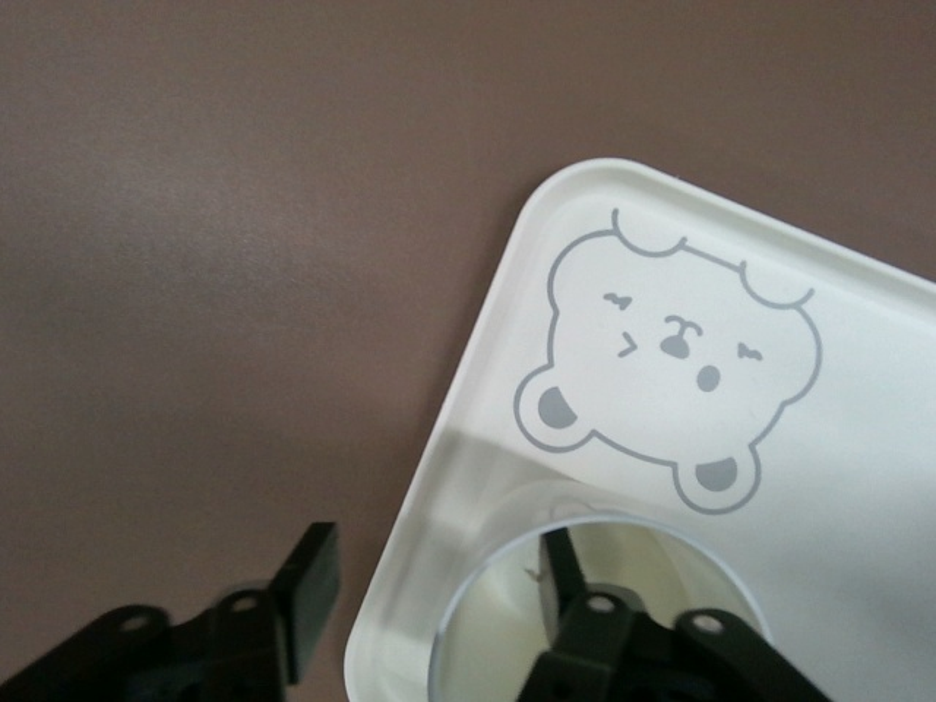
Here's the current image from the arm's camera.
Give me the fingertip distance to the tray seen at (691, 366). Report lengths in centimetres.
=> 11.4
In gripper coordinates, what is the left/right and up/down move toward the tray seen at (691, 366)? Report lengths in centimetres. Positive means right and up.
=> [8.9, 5.5]
